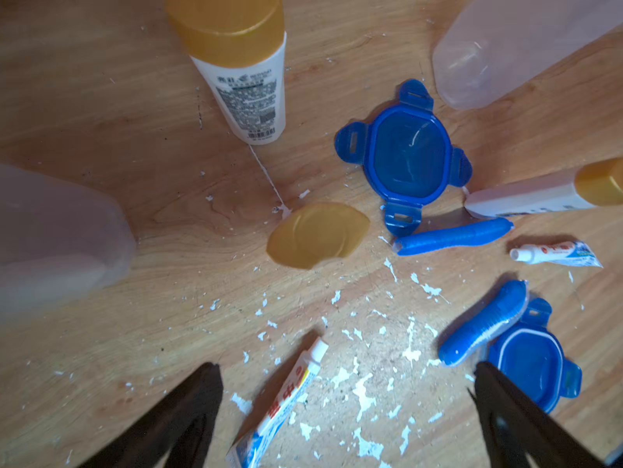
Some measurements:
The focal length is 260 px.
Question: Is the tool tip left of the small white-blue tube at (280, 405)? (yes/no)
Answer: No.

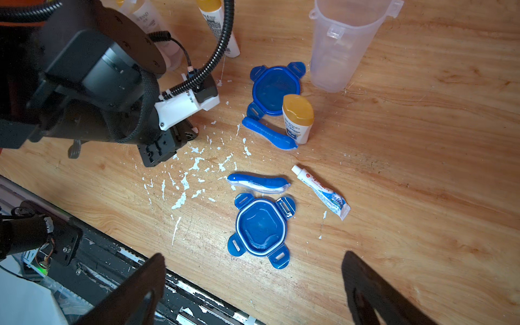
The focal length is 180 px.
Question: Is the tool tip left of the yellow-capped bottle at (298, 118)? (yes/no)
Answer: Yes.

